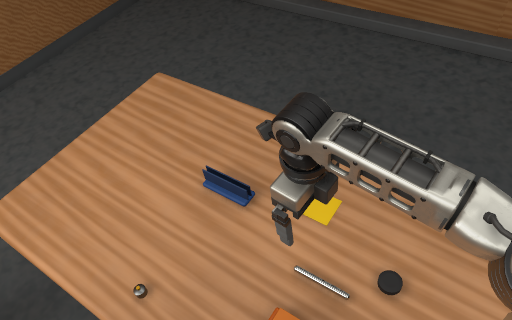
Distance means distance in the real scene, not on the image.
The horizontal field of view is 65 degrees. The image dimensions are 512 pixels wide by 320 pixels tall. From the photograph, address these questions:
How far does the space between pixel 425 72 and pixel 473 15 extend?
48.6 cm

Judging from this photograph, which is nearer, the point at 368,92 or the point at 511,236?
the point at 511,236

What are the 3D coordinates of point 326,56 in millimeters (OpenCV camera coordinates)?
(451, -662, 2587)

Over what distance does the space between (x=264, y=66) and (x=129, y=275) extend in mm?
1918

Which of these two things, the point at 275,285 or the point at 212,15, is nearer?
the point at 275,285

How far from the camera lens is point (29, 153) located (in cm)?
230.6

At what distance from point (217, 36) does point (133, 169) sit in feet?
6.529

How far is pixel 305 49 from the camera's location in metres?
2.666

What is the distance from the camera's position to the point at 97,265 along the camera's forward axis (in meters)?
0.942

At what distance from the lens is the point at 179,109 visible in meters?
1.282

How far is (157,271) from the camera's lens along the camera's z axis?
91.3 centimetres

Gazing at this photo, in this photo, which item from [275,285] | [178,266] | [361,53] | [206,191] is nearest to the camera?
[275,285]

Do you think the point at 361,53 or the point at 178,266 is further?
the point at 361,53

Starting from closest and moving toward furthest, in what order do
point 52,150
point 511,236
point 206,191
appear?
point 511,236 → point 206,191 → point 52,150

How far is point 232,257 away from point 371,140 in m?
0.557

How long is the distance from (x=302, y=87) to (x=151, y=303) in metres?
1.785

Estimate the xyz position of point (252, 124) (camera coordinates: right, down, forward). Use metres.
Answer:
(-0.010, -0.105, 1.197)

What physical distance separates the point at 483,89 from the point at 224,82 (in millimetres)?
1482

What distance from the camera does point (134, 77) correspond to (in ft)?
8.801

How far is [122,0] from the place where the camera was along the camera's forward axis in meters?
3.289

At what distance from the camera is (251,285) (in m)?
0.865

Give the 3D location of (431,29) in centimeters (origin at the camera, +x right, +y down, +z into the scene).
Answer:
(109.0, -81.0, 251.1)

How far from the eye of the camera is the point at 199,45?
2.849 meters
